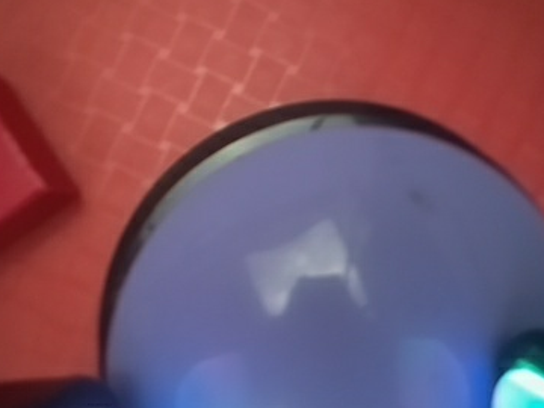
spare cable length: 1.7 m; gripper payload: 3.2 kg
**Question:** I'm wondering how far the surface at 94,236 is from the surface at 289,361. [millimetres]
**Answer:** 55 mm

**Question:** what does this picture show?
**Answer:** a blurry close-up of a shiny, rounded bluish-purple object on a red surface, with part of a red object at the left edge and a bright greenish glow at the lower right.

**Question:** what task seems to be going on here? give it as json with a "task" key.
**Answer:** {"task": "unclear, maybe approaching or handling a shiny rounded object"}

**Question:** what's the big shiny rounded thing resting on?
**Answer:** a red surface

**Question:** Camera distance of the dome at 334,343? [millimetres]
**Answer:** Maybe 63 mm.

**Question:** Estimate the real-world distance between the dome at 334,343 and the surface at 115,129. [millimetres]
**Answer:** The distance is about 65 mm.

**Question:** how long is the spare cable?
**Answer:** the spare cable is 1.7 m long.

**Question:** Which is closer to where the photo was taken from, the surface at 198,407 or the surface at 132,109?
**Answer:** The surface at 198,407.

